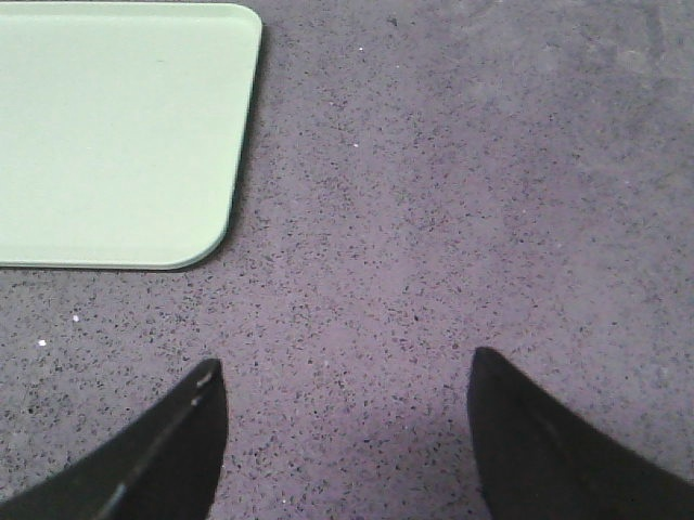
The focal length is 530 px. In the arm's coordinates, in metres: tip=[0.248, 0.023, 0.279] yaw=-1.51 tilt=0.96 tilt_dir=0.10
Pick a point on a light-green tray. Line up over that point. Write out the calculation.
Light-green tray: pixel (126, 94)
Spot straight below the gripper: (380, 516)
Offset right in the image ≈ -0.181 m
Offset up in the image ≈ 0.297 m
Image right, in the arm's axes = (cos(yaw), sin(yaw)) = (cos(-1.51), sin(-1.51)) = (0.061, -0.998)
Image up, in the arm's axes = (-sin(yaw), cos(yaw)) = (0.998, 0.061)
Move = offset right · image right + offset up · image up = -0.181 · (0.061, -0.998) + 0.297 · (0.998, 0.061) = (0.285, 0.199) m
New position = tip + move = (0.248, 0.023) + (0.285, 0.199) = (0.533, 0.222) m
Length of the move = √(0.285² + 0.199²) = 0.348 m
Already lined up (within 0.02 m)? 0.348 ≥ 0.02, so no
